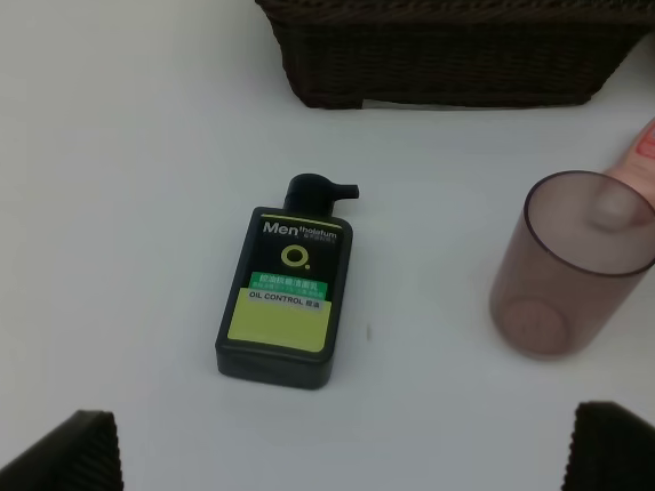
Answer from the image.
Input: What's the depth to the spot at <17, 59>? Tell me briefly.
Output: It's about 21.3 inches away.
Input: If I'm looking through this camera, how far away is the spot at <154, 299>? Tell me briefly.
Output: The spot at <154, 299> sits about 16.6 inches away.
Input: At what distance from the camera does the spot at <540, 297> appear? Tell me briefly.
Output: 14.3 inches.
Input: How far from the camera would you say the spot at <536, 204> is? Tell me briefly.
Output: The spot at <536, 204> sits about 14.2 inches away.
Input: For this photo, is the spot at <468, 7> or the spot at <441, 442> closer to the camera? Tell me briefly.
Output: It looks like the spot at <441, 442> is nearer.
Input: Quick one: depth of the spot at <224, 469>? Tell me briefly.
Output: The camera is 14.2 inches from the spot at <224, 469>.
